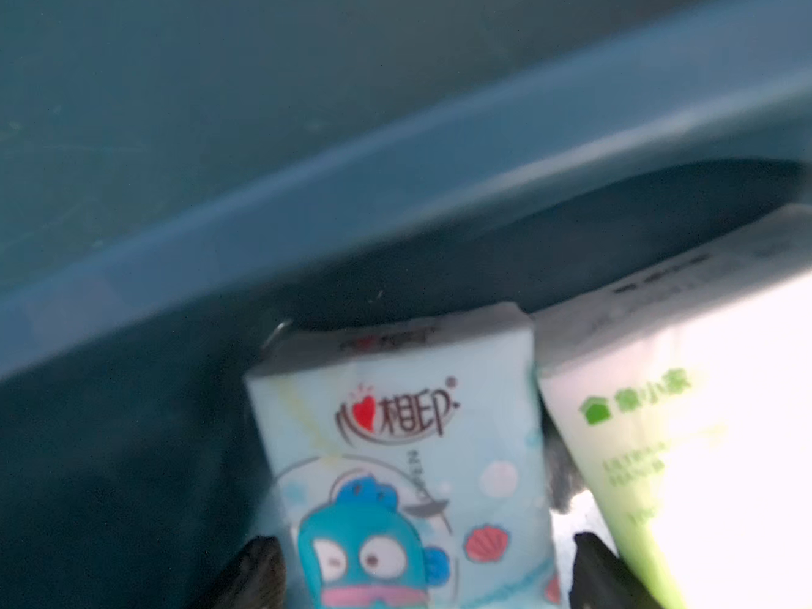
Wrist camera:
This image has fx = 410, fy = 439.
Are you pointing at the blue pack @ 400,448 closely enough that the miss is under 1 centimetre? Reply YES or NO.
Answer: NO
